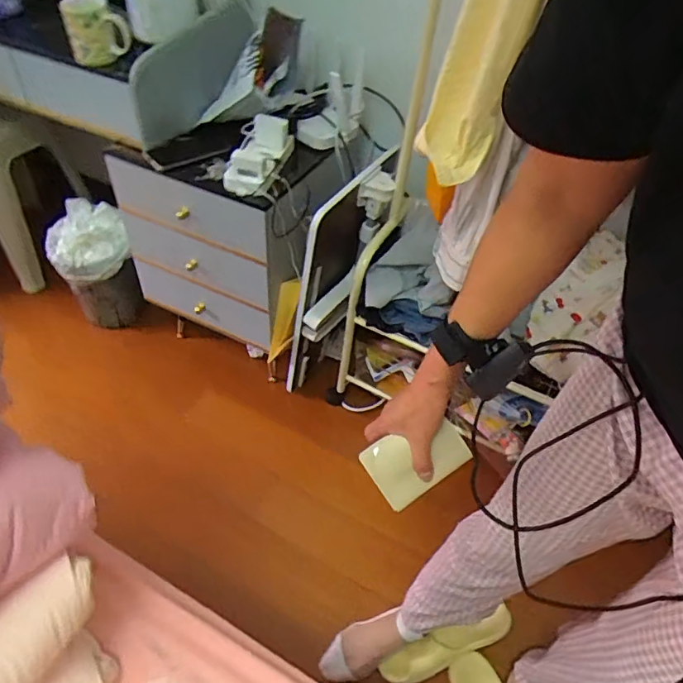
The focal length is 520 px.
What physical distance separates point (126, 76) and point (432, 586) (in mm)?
1137

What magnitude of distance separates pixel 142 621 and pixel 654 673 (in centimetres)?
55.9

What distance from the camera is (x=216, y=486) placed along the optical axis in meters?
1.197

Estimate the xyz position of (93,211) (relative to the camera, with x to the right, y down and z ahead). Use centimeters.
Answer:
(-68.4, -35.8, 143.7)

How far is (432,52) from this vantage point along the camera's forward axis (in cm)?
91.2

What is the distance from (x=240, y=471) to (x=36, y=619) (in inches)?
31.36

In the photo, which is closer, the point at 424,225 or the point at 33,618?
the point at 33,618

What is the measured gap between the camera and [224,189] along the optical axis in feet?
3.319

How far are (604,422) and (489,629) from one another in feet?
2.157

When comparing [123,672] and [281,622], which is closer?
[123,672]

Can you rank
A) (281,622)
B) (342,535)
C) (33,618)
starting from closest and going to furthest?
(33,618) → (281,622) → (342,535)

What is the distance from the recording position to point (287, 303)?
1.225 meters

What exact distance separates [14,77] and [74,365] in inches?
28.86

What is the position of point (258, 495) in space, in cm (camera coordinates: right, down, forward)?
(-19.0, 35.3, 119.5)

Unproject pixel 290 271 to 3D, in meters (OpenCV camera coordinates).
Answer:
(-0.115, -0.159, 1.186)

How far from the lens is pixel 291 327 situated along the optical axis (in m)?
1.255

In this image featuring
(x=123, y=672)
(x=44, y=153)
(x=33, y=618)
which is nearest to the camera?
(x=33, y=618)

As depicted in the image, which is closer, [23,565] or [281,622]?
[23,565]

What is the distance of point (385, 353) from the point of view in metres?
1.238

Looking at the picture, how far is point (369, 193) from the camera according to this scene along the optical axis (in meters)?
1.122

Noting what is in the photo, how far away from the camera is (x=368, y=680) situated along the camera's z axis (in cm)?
97.2

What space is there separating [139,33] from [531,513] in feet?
4.129

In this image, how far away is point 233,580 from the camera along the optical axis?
103.6cm
